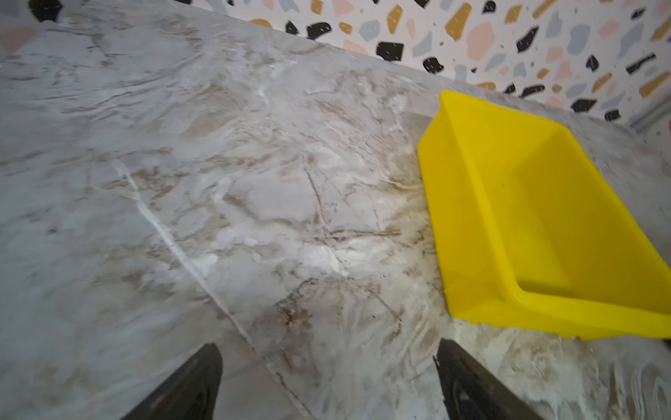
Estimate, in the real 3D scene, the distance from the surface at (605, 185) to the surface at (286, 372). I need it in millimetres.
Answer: 357 mm
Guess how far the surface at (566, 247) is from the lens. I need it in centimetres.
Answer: 27.9 cm
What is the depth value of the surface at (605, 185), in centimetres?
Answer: 25.8 cm
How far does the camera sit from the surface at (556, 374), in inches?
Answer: 8.3 in
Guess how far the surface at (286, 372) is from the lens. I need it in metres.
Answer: 0.164 m
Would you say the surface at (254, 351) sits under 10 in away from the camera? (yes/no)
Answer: yes
